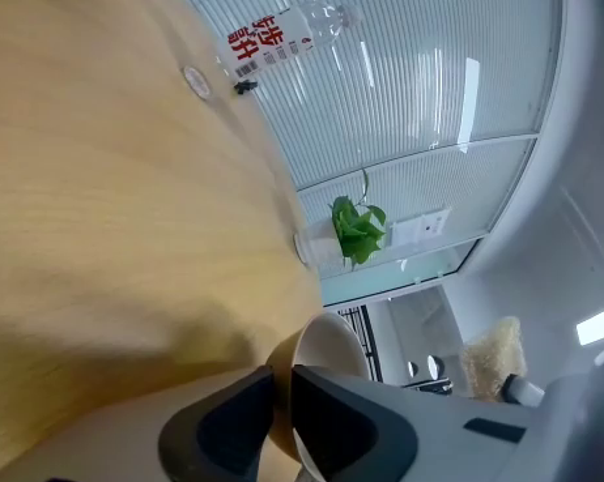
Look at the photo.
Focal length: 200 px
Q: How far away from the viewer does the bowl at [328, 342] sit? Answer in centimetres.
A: 14.7 cm.
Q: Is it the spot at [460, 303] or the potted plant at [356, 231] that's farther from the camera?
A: The spot at [460, 303].
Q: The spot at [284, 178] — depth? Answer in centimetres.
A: 59.7 cm.
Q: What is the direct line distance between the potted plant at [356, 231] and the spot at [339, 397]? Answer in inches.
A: 14.5 in.
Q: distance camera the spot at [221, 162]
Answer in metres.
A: 0.222 m.
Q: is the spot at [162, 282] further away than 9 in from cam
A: No.
